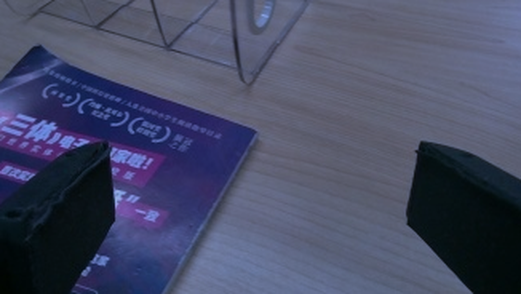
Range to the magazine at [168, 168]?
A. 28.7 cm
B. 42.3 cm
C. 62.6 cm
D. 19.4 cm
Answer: D
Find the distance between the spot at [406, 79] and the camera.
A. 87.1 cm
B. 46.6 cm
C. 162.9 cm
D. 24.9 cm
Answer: D
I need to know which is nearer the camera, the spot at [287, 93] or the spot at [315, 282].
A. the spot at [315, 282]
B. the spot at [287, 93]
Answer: A
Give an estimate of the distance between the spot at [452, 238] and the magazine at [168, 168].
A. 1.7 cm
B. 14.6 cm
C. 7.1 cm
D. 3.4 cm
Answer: B
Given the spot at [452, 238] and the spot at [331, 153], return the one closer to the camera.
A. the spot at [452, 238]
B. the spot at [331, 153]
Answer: A
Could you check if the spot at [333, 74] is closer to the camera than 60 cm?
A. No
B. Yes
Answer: B
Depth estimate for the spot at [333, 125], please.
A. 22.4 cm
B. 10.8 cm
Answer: A
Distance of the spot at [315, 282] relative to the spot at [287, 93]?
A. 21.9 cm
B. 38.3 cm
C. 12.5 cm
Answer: C
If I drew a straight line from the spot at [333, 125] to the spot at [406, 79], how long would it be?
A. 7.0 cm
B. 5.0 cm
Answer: A
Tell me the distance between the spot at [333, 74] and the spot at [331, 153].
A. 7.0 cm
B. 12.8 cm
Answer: A
